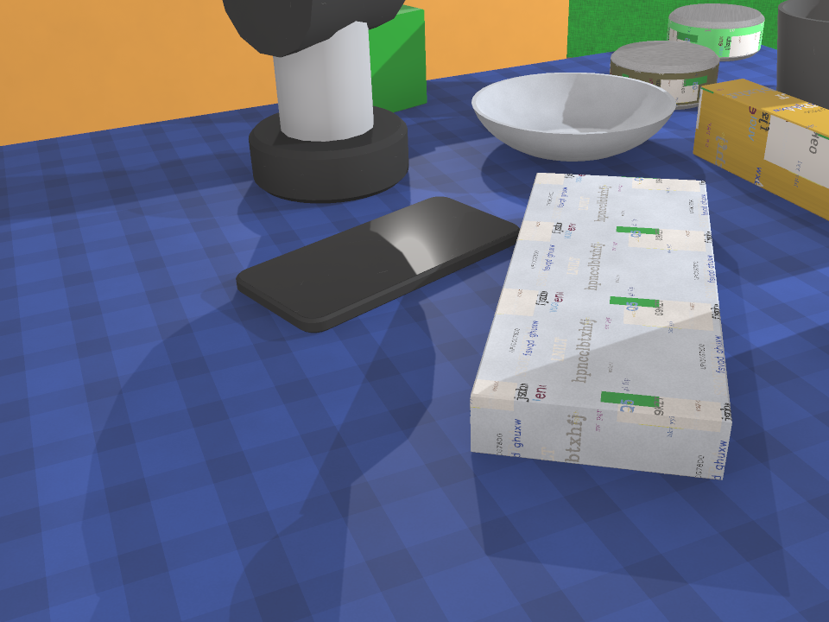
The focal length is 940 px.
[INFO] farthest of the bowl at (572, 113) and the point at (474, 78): point at (474, 78)
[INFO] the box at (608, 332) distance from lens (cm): 40
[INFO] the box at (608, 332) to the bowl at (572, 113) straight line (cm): 35
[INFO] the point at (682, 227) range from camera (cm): 48
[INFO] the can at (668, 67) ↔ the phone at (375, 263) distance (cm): 34
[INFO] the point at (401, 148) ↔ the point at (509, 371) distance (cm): 27
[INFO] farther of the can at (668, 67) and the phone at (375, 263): can
